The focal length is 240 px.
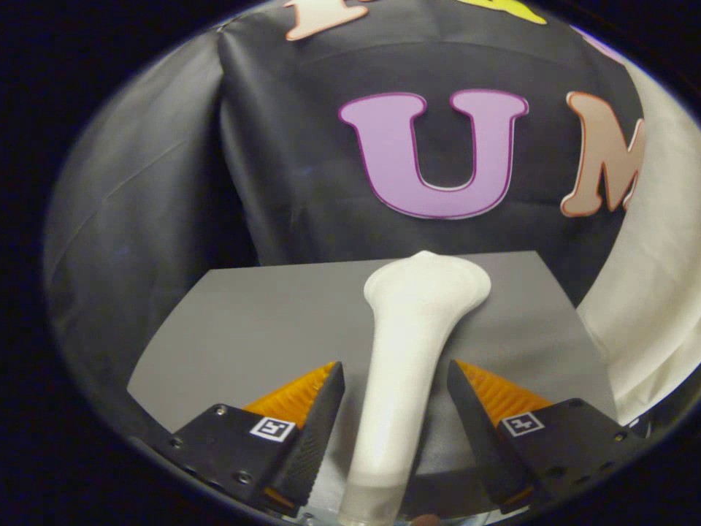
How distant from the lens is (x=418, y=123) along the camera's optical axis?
34.0 cm

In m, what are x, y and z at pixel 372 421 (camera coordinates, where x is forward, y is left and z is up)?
(0.110, -0.007, -0.104)

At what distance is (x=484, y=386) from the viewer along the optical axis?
0.288ft

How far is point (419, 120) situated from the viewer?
33.5 centimetres

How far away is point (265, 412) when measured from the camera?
0.257ft

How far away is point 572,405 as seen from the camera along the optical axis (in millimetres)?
43

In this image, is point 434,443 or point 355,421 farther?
point 355,421

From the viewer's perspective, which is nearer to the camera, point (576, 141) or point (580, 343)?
point (580, 343)

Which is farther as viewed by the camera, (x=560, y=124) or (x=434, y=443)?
(x=560, y=124)

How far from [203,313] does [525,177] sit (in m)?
0.61

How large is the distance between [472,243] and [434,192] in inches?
6.04

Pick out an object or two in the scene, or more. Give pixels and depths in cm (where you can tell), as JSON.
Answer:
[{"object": "grey counter", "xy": [248, 322], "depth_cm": 27.0}, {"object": "garment steamer", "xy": [410, 343]}, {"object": "cream-white garment", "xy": [671, 292]}]

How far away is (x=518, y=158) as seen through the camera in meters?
0.32

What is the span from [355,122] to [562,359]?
1.598 feet

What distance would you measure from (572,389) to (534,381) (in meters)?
0.04

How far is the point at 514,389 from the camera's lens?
0.08 m

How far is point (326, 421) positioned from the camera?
92 mm

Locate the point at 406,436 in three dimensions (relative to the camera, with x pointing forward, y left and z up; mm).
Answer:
(98, -25, -111)
